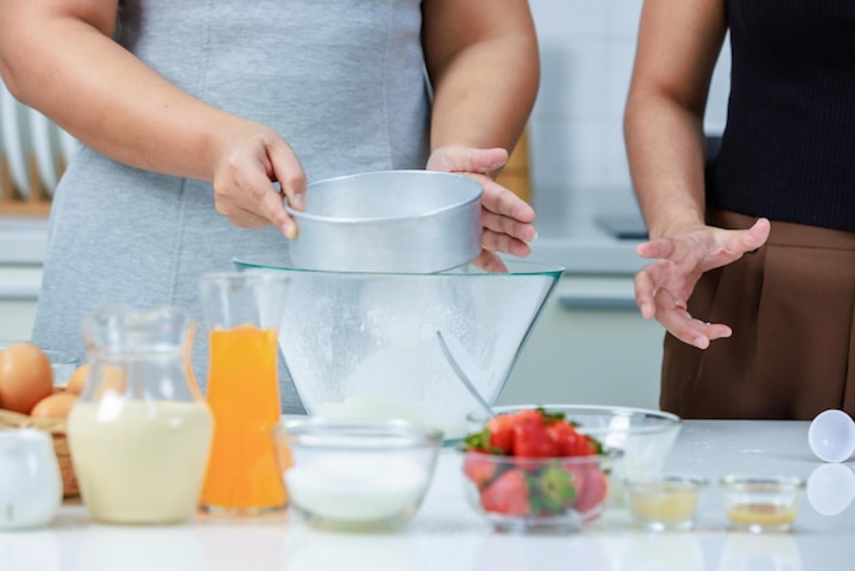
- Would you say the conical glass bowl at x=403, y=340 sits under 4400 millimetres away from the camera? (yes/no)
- Yes
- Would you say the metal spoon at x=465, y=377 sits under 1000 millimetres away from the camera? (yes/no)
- No
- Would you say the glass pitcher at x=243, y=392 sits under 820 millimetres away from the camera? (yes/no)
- No
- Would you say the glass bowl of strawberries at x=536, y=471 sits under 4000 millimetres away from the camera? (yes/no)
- Yes
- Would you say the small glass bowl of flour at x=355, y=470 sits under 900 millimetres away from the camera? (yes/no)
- No
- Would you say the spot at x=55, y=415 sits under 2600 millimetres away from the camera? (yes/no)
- Yes
